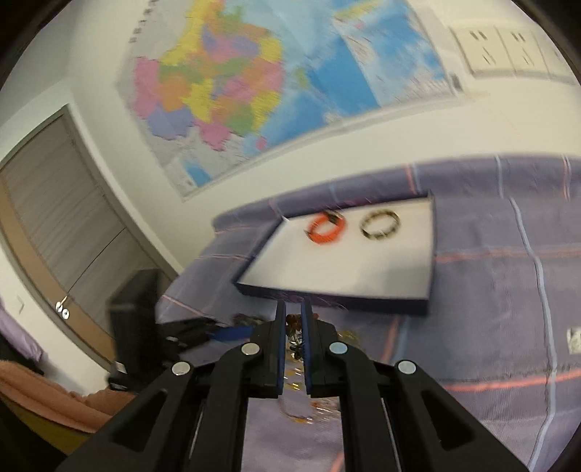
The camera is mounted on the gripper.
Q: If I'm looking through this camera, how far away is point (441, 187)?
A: 30.8 cm
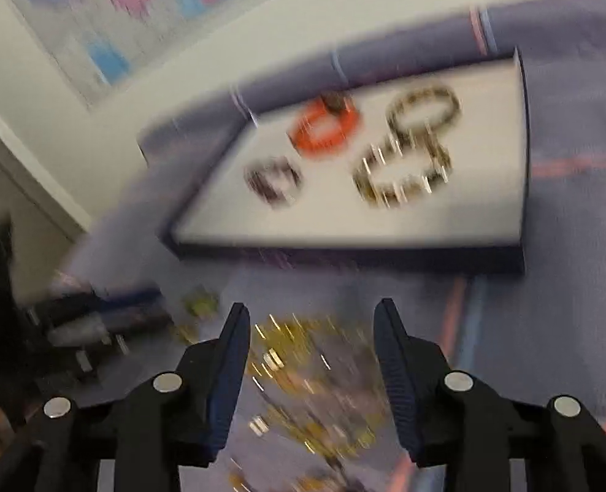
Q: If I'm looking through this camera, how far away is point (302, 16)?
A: 37.7 cm
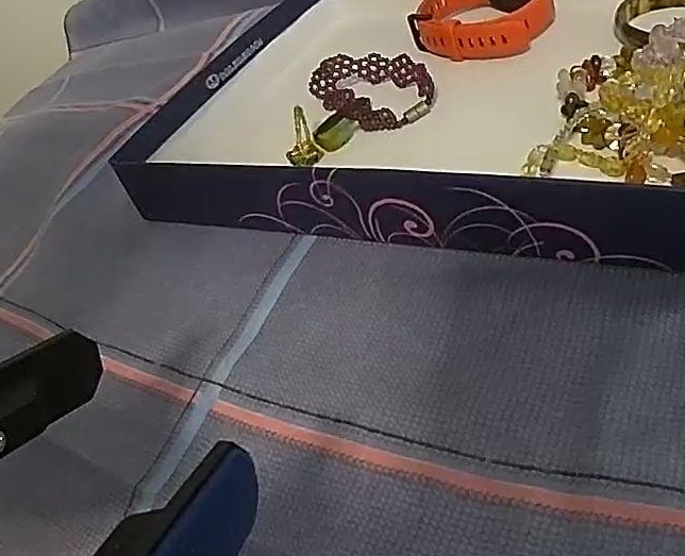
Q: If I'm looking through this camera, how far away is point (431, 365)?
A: 17.2 cm
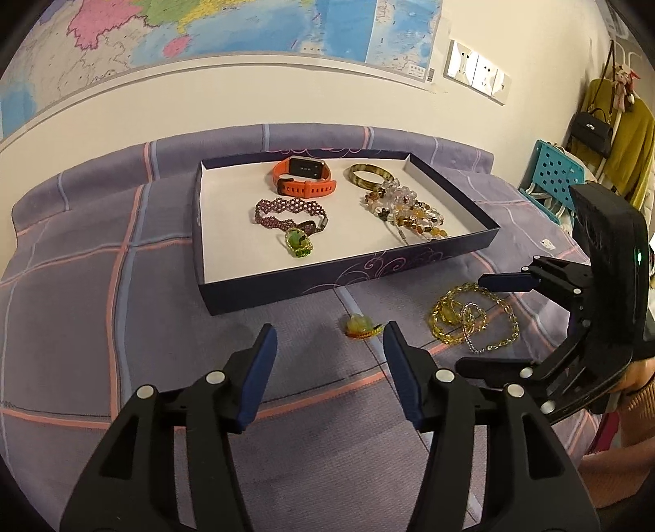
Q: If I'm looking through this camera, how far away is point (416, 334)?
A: 16.4 cm
